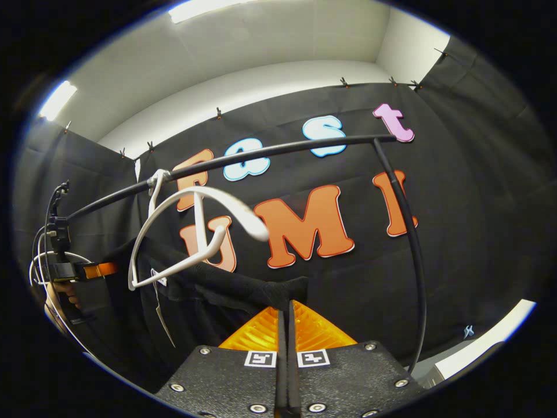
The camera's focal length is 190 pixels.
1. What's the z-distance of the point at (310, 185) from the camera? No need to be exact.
About 80 centimeters
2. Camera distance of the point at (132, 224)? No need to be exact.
About 92 centimeters
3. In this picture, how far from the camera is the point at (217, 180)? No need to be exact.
About 93 centimeters
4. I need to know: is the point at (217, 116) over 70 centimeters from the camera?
Yes
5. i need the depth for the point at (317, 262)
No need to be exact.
About 75 centimeters
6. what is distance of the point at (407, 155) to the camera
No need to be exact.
About 76 centimeters
